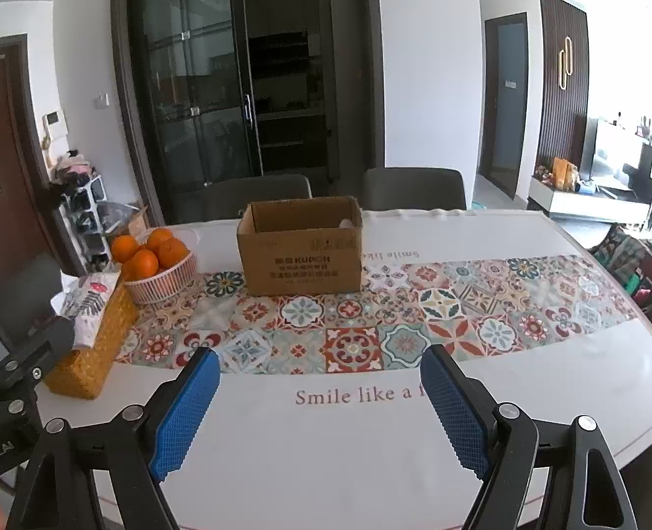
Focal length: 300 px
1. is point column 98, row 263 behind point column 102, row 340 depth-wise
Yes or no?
yes
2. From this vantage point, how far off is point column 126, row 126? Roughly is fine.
Point column 126, row 126 appears at a camera distance of 5 ft.
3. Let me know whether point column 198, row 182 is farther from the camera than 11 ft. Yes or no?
no
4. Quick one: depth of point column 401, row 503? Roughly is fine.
The image puts point column 401, row 503 at a depth of 1 ft.
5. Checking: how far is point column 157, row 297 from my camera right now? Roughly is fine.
The z-distance from the camera to point column 157, row 297 is 2 ft.
